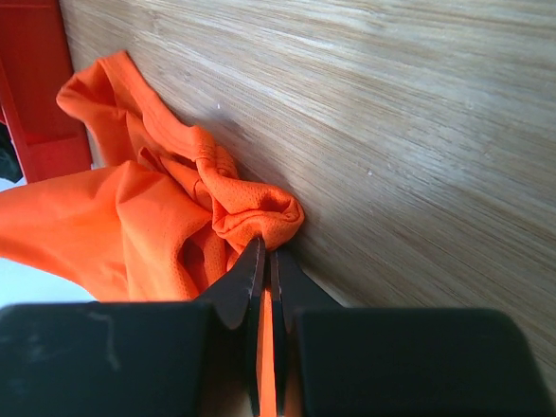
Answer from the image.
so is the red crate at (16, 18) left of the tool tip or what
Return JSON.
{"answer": true}
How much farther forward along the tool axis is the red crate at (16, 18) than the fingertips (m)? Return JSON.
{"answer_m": 0.283}
